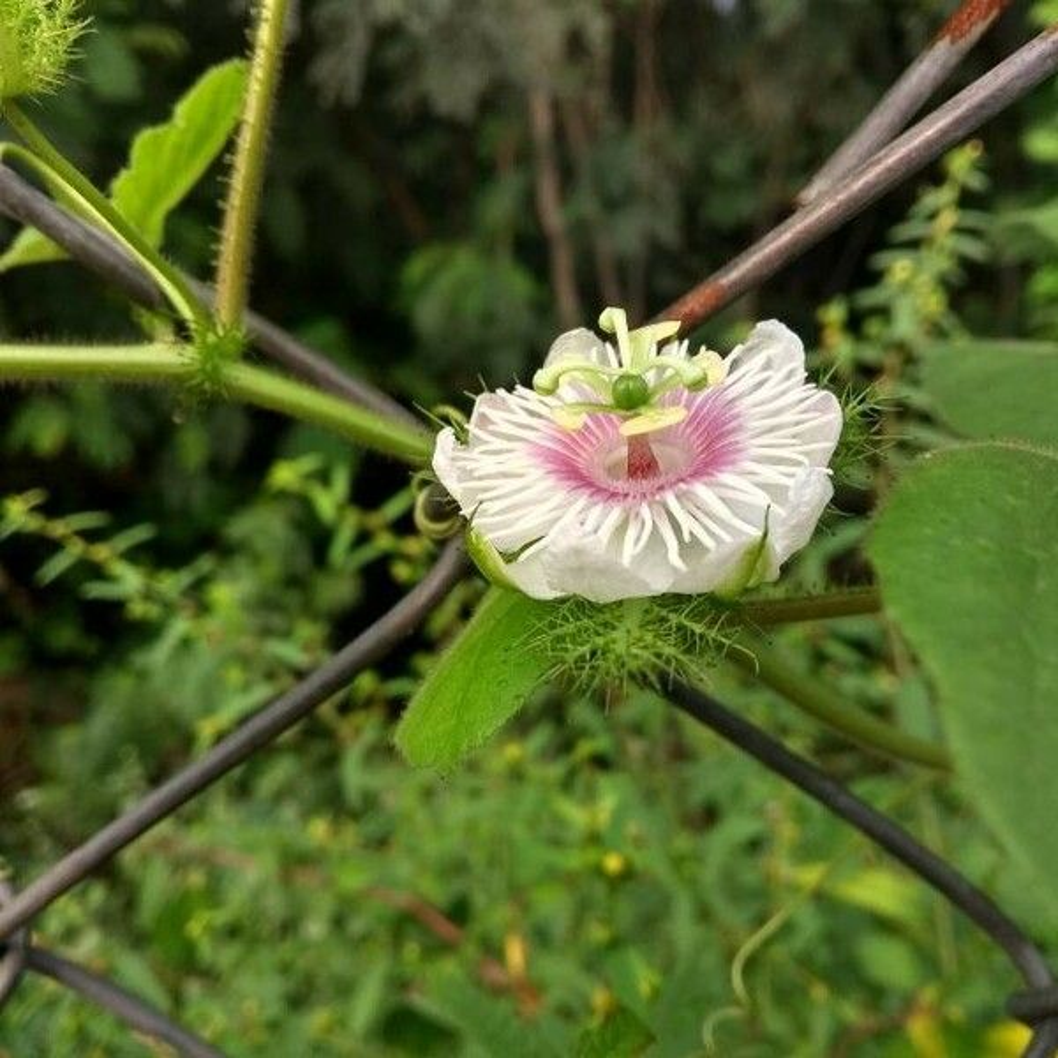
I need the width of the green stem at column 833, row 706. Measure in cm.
about 0.3 cm

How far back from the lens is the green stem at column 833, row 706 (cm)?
about 24.6 cm

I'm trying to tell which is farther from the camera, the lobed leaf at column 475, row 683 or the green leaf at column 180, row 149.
the green leaf

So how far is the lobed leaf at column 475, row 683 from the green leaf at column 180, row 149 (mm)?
about 93 mm

